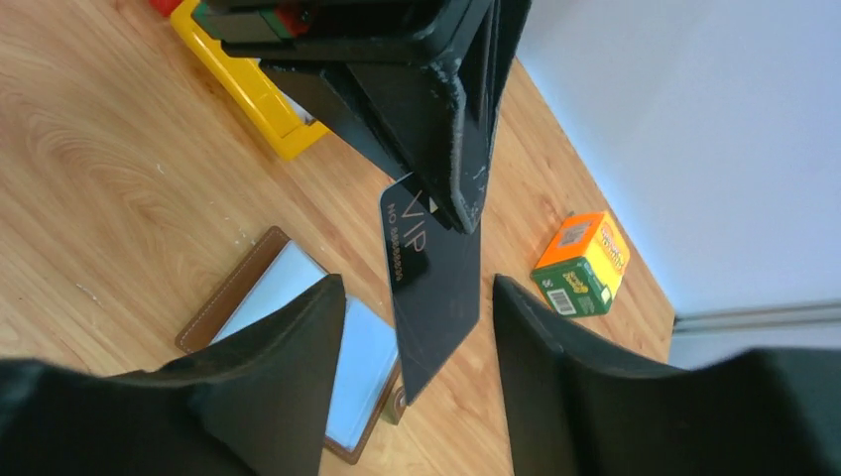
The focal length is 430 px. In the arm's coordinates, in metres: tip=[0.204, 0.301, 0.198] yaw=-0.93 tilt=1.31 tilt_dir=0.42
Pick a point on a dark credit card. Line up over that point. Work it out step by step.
Dark credit card: at (430, 253)
Going straight down, the gripper lands at: (399, 287)
Gap right in the image ~ -0.002 m
Gap up in the image ~ 0.007 m
Image right, in the arm's axes = (cos(yaw), sin(yaw)) = (cos(-0.93), sin(-0.93)) = (0.598, -0.802)
Image up, in the arm's axes = (-sin(yaw), cos(yaw)) = (0.802, 0.598)
Move = gap right * image right + gap up * image up = -0.002 * (0.598, -0.802) + 0.007 * (0.802, 0.598) = (0.004, 0.006) m
Goal = tip + move = (0.204, 0.301) + (0.004, 0.006) = (0.208, 0.307) m
Distance to move = sqrt(0.004**2 + 0.006**2) = 0.007 m
Lined up before the move (within 0.02 m)? 0.007 < 0.02, so yes
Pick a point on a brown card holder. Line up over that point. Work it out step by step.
Brown card holder: at (202, 327)
Going straight down, the gripper lands at: (399, 287)
Gap right in the image ~ -0.025 m
Gap up in the image ~ 0.003 m
Image right, in the arm's axes = (cos(yaw), sin(yaw)) = (cos(-0.93), sin(-0.93)) = (0.598, -0.802)
Image up, in the arm's axes = (-sin(yaw), cos(yaw)) = (0.802, 0.598)
Move = gap right * image right + gap up * image up = -0.025 * (0.598, -0.802) + 0.003 * (0.802, 0.598) = (-0.013, 0.022) m
Goal = tip + move = (0.204, 0.301) + (-0.013, 0.022) = (0.191, 0.323) m
Distance to move = sqrt((-0.013)**2 + 0.022**2) = 0.026 m
Lined up before the move (within 0.02 m)? 0.026 >= 0.02, so no
